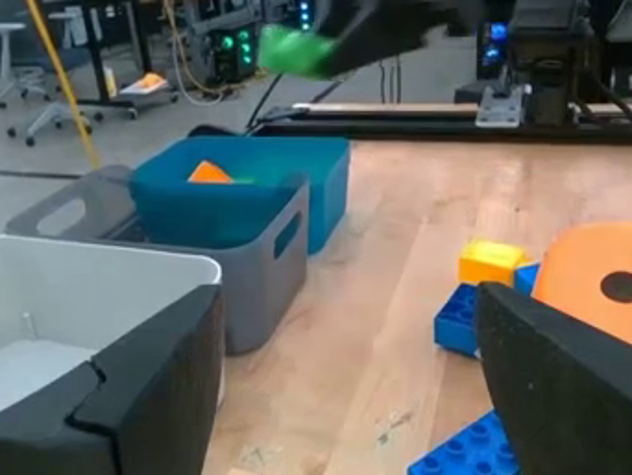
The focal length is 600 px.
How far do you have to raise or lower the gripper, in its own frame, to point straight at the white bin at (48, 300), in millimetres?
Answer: down: 149
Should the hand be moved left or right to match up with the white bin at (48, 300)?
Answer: left
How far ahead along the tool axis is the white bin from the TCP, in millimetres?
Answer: 261
